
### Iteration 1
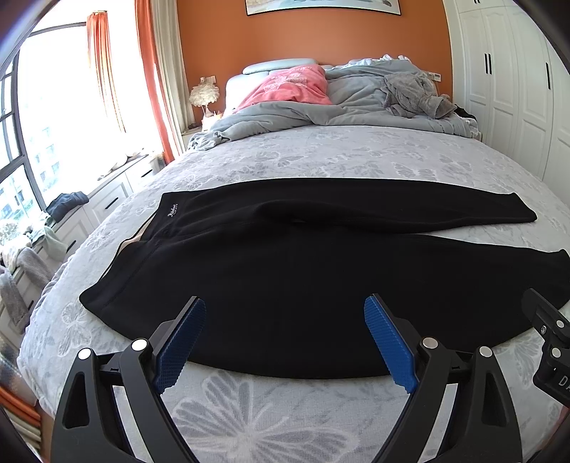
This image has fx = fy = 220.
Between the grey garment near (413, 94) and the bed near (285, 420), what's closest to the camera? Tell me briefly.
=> The bed.
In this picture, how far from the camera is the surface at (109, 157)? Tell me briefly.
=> Depth: 129.1 centimetres.
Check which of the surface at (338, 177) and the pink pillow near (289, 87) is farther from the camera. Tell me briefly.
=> Looks like the pink pillow near (289, 87).
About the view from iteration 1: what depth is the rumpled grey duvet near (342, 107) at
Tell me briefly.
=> Around 105.0 centimetres.

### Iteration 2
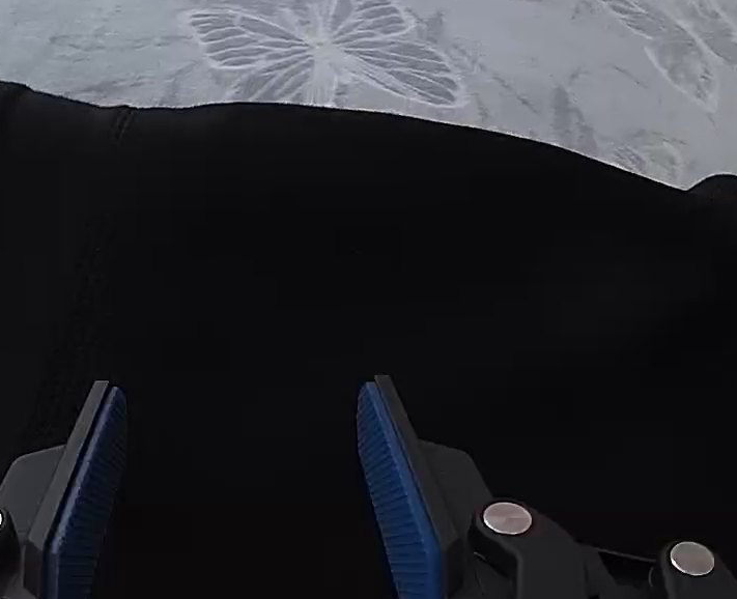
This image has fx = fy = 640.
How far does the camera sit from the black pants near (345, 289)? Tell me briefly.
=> About 18.7 centimetres from the camera.
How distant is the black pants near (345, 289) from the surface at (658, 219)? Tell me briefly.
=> Approximately 12.1 centimetres.

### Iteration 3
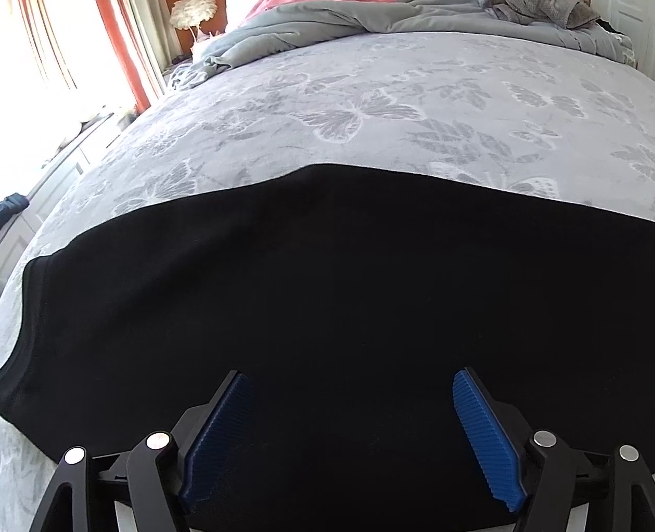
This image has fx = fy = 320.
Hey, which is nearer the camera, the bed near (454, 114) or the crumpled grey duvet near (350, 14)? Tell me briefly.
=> The bed is nearer.
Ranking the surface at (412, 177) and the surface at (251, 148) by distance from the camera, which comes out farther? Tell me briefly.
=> The surface at (251, 148) is further away.
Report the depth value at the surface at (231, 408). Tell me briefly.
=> Maybe 9.6 centimetres.
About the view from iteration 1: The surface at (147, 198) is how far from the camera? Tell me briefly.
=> I'd estimate 52.7 centimetres.
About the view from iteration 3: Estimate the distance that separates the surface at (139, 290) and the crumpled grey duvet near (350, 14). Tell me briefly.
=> Just about 97.8 centimetres.
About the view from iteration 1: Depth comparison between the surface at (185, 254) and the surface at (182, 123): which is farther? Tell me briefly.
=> The surface at (182, 123) is further.
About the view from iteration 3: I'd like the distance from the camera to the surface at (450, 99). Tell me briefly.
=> That's 35.9 centimetres.
